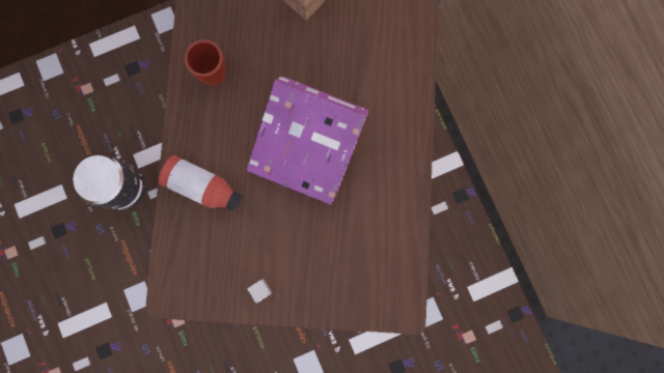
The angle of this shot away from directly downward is 7 degrees.
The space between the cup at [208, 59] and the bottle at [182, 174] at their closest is 125 mm.
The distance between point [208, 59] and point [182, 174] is 198 mm.
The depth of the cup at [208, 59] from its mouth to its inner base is 72 mm.
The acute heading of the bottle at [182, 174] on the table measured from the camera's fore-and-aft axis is 66 degrees.
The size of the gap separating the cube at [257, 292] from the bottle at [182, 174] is 113 mm.
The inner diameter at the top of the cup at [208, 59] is 50 mm.
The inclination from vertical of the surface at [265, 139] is 62 degrees.
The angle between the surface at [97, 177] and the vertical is 90 degrees.
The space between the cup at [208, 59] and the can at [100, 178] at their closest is 170 mm.
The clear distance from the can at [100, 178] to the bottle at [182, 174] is 29 mm.
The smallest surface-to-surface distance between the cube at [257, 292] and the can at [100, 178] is 223 mm.
